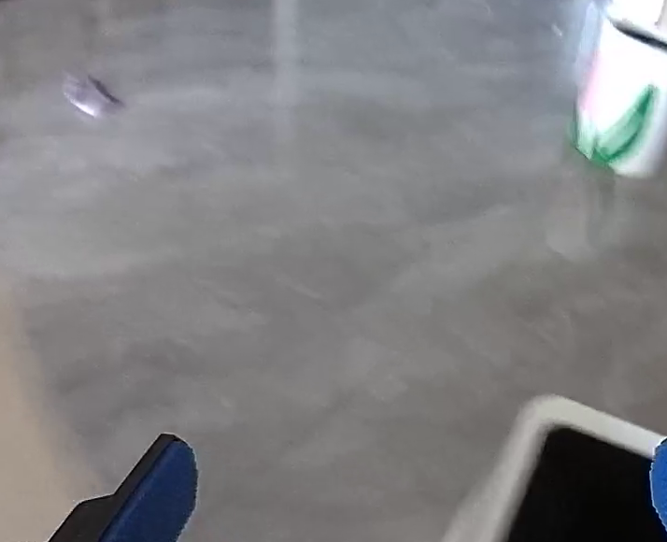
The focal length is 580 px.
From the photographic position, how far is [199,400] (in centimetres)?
71.1

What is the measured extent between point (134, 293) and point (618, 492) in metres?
0.707

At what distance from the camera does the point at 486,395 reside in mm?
717

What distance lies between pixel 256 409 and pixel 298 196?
1.440 feet

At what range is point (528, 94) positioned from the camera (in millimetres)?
1377

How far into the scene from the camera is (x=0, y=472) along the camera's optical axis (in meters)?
0.207

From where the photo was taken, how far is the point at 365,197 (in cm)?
102.0

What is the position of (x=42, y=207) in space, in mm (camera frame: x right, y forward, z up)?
(-559, 996, 121)

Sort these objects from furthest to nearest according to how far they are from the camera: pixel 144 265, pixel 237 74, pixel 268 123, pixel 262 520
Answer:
pixel 237 74 → pixel 268 123 → pixel 144 265 → pixel 262 520

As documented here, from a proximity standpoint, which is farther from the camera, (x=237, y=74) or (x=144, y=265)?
(x=237, y=74)

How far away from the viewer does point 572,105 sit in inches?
53.21

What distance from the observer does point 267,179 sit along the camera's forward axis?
1.051 meters

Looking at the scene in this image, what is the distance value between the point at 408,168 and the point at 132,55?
0.936m

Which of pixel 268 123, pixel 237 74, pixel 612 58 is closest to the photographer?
pixel 612 58

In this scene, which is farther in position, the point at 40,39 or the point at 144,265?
the point at 40,39

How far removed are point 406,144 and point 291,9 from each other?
91.8cm

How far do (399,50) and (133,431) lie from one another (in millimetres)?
1257

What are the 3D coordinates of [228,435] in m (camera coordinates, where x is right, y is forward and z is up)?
(-0.132, 0.675, -0.197)

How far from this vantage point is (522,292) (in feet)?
2.805

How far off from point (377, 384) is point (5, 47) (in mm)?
1758

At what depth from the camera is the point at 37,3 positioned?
6.563 ft

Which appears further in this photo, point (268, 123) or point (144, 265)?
point (268, 123)

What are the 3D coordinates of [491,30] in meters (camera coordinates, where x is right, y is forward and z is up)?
(0.498, 1.724, 0.797)
